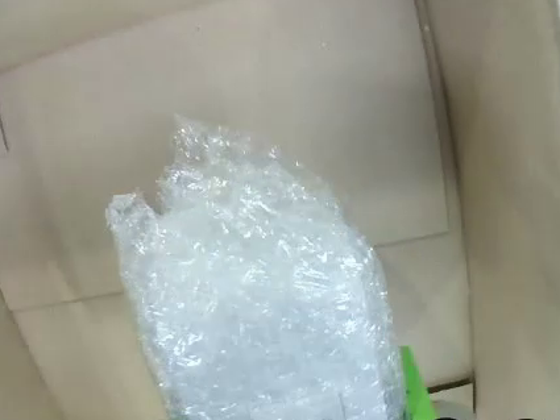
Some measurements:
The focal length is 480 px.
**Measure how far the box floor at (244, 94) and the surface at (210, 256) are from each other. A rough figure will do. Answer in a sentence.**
The estimated distance from the surface at (210, 256) to the box floor at (244, 94) is 5 in.

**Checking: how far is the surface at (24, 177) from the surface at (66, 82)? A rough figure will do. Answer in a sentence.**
Measured in 3D, the distance from the surface at (24, 177) to the surface at (66, 82) is 2 in.

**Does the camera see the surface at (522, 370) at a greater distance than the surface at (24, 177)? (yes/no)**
no

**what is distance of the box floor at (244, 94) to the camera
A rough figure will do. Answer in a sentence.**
The estimated depth of the box floor at (244, 94) from the camera is 8 in.

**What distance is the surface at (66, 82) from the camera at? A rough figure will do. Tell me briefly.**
The camera depth at the surface at (66, 82) is 8 in.

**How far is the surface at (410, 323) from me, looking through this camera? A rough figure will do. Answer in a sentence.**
Judging by eye, the surface at (410, 323) is 9 in from the camera.

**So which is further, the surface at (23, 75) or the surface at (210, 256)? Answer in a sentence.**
Between the surface at (23, 75) and the surface at (210, 256), the one lying at greater depth is the surface at (23, 75).

